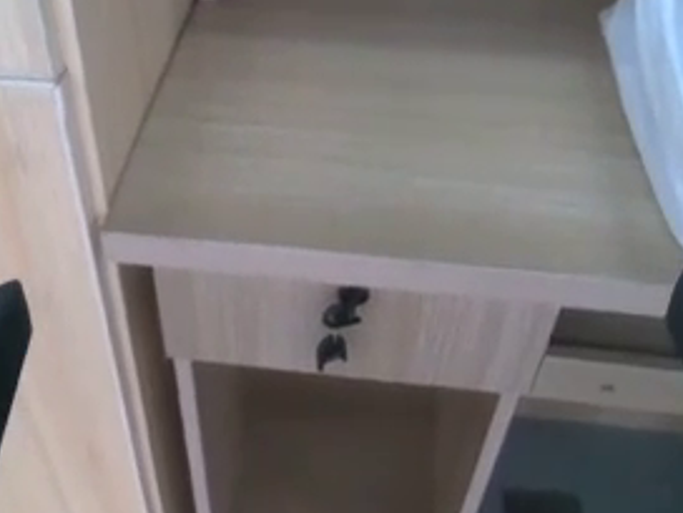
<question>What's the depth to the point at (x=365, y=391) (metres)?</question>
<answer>1.010 m</answer>
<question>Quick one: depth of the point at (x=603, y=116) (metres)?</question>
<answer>0.616 m</answer>
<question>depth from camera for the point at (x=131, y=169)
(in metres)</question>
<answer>0.537 m</answer>
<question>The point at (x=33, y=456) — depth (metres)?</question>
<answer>0.641 m</answer>
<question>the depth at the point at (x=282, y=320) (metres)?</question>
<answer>0.548 m</answer>
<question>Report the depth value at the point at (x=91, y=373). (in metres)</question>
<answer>0.573 m</answer>
